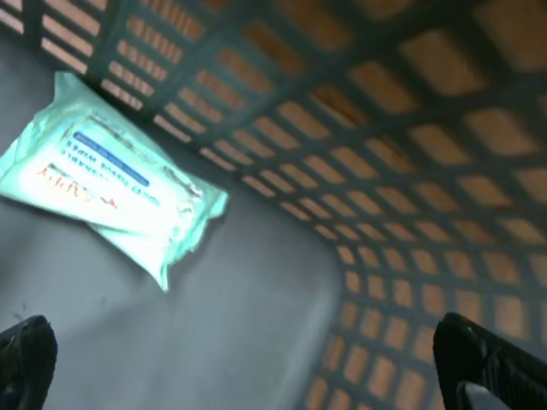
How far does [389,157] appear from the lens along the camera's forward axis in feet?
0.570

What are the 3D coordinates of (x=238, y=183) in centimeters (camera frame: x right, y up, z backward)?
(-2.6, 1.6, -27.2)

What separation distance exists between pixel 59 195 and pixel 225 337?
15.7 centimetres

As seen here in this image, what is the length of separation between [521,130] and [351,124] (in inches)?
2.38

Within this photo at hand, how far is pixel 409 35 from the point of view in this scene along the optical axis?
11.4 cm

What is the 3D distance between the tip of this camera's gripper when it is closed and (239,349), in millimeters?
204

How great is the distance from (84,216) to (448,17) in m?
0.188

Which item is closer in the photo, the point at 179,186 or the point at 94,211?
the point at 94,211

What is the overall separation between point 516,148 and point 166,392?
0.250 metres

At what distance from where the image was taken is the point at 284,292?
303mm

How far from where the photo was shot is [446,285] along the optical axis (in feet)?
0.825

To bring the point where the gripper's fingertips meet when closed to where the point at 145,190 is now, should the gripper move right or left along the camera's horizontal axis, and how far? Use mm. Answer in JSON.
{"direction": "left", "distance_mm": 68}

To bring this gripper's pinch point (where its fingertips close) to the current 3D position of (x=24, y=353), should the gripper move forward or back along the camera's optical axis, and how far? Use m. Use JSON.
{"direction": "back", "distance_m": 0.018}

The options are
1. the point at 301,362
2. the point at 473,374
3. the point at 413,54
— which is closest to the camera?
the point at 473,374

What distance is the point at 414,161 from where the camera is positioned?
0.169m

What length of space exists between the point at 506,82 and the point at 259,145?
12.1 centimetres

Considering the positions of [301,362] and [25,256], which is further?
[301,362]

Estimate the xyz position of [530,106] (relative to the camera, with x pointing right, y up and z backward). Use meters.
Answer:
(0.081, 0.031, -0.121)

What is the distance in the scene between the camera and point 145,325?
24.5cm

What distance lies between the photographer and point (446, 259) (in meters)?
0.245

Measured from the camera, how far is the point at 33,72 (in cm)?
21.0

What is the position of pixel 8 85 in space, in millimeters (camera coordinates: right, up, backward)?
(-156, 70, -205)

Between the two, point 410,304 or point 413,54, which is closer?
point 413,54

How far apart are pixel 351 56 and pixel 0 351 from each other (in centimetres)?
12.9

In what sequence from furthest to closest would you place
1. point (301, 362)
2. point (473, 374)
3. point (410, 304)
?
point (301, 362), point (410, 304), point (473, 374)

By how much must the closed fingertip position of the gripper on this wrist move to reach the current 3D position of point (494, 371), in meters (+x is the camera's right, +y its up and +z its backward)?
(0.051, 0.001, 0.021)

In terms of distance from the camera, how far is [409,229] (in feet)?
0.765
